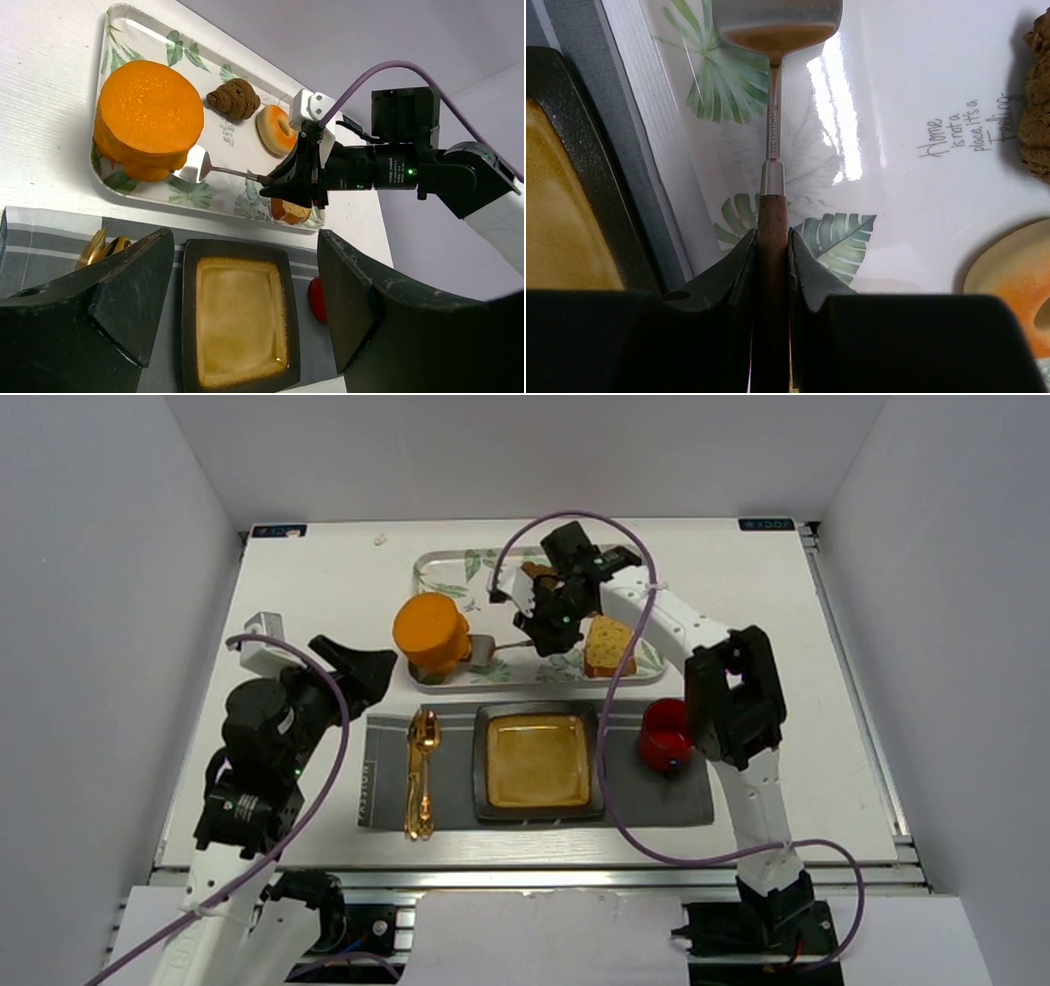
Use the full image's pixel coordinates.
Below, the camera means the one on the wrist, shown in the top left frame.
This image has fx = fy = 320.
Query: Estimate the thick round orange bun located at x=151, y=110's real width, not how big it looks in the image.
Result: 0.098 m.
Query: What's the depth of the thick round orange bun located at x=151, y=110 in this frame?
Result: 0.323 m.
